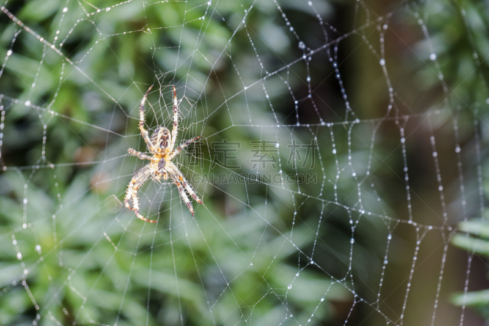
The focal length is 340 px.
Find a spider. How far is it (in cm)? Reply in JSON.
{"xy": [159, 159], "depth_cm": 8.7}
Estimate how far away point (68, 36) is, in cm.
6.6
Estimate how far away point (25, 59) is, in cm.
6.8
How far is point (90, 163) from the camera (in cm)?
7.4
